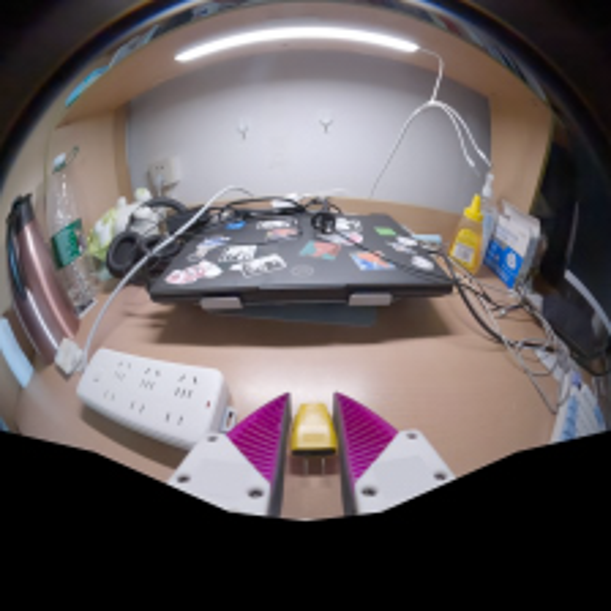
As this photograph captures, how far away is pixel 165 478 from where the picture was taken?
12.6 centimetres

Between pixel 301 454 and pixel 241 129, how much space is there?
2.247 ft

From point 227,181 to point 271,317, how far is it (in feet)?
1.645

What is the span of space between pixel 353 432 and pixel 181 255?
1.005ft

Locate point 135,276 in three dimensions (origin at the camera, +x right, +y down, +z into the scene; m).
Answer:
(-0.320, -0.052, 0.360)

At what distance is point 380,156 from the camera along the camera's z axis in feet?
1.741

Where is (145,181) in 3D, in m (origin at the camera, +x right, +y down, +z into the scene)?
(-0.510, -0.393, 0.549)

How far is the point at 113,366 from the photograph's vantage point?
178mm

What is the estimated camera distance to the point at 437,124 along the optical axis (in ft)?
1.431

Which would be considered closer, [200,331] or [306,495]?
[306,495]

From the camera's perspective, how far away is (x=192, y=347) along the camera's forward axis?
245mm

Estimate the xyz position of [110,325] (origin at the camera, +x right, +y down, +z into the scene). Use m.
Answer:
(-0.295, 0.032, 0.266)

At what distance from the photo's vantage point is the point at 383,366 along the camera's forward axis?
226mm

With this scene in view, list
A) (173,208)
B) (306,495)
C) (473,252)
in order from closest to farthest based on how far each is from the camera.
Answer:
(306,495) → (473,252) → (173,208)

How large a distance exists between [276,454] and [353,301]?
0.577 ft

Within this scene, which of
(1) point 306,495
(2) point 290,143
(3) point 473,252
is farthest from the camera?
(2) point 290,143

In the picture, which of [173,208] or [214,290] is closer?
[214,290]

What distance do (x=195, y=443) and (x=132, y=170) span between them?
0.817 m

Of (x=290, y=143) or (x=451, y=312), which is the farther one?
(x=290, y=143)

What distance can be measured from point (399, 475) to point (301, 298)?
0.191 m

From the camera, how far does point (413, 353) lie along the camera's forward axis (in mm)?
238

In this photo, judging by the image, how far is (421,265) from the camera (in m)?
0.267

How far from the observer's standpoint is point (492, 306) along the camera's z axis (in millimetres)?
293
